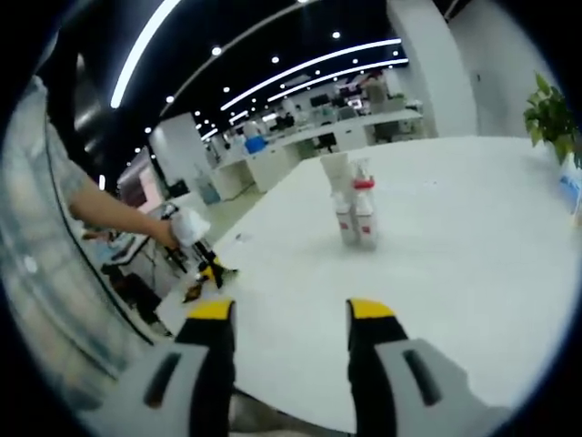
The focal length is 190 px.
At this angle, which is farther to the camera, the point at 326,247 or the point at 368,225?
the point at 326,247

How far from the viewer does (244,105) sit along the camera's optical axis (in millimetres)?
5186

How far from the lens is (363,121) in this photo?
2280 mm

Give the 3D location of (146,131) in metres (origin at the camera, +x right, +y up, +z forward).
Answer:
(-3.727, 2.201, 3.483)

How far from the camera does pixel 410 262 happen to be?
0.917 ft

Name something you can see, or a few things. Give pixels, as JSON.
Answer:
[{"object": "potted plant", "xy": [549, 114]}]

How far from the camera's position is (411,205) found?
0.41 meters

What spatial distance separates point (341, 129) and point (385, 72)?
4008 mm

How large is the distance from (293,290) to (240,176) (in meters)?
3.80

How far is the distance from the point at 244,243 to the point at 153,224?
280 millimetres

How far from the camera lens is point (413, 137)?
2915mm

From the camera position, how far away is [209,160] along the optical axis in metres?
3.70

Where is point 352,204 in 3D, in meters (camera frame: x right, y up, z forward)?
(0.113, 0.023, 0.340)

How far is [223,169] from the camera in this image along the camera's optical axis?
3516 millimetres

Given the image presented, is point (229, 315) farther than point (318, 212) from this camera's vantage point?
No

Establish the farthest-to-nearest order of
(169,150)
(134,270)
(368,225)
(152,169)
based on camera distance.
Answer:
(169,150) → (134,270) → (152,169) → (368,225)

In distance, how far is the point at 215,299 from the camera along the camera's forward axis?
384mm

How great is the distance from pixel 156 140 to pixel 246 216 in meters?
4.65
